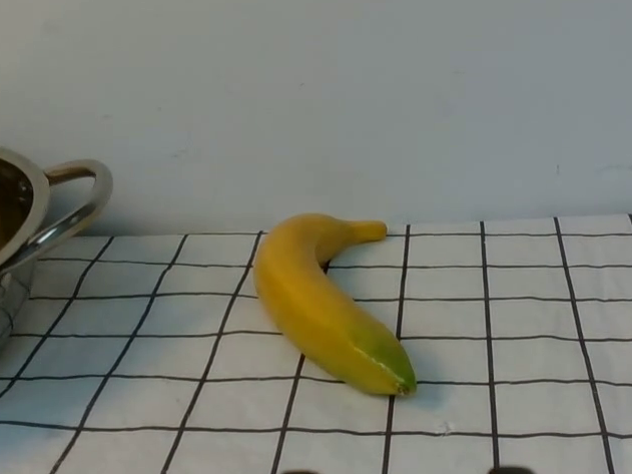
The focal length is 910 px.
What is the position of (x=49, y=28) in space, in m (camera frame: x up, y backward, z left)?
(0.118, -0.540, 0.151)

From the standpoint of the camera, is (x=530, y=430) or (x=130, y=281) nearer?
(x=530, y=430)

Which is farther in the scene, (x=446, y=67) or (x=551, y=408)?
(x=446, y=67)

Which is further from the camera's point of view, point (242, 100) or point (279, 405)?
point (242, 100)

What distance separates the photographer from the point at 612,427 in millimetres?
380

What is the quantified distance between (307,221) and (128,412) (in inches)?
6.30

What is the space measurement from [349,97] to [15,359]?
23.6 cm

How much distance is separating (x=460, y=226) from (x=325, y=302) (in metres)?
0.154

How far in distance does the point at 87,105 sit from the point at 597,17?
0.985 ft

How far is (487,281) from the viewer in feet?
1.647

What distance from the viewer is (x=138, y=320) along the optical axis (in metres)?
0.498

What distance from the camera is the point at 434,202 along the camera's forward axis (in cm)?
56.8

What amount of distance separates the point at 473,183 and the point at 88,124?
0.775 feet

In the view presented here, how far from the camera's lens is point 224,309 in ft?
1.638

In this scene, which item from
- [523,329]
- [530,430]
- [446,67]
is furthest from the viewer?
[446,67]

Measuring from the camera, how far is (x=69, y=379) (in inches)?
17.82

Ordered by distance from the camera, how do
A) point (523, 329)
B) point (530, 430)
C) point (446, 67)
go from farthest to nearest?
point (446, 67) → point (523, 329) → point (530, 430)

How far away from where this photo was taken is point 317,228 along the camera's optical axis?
0.523 meters

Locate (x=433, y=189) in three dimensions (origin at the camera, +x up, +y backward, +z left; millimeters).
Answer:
(29, -565, -73)

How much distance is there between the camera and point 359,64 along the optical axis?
53.5 centimetres

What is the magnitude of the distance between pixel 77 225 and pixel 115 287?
0.071 meters

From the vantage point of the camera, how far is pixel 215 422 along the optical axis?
41.0cm

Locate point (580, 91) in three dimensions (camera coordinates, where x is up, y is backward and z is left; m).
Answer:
(0.085, -0.529, -0.154)
